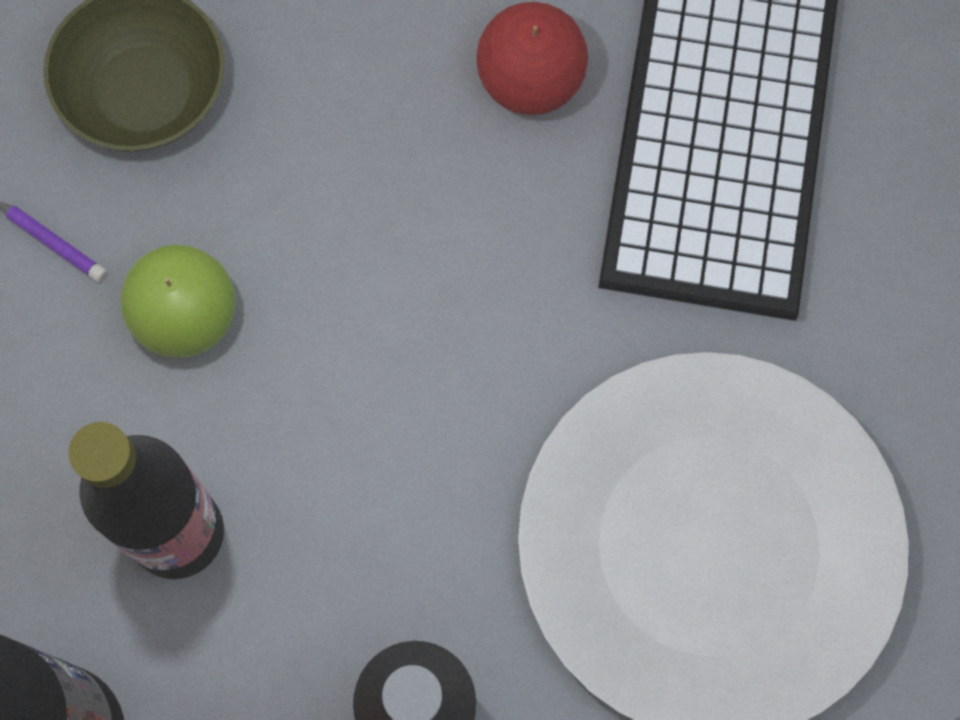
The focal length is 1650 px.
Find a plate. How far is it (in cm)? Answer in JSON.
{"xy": [713, 542], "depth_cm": 103.1}
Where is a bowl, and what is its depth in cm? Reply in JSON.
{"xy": [133, 71], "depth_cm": 111.2}
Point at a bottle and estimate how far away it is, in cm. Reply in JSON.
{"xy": [146, 500], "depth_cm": 86.5}
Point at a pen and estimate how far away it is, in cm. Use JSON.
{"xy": [54, 242], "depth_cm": 107.2}
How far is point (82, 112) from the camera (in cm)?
109.3
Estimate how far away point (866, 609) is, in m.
1.01
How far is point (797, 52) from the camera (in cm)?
110.8
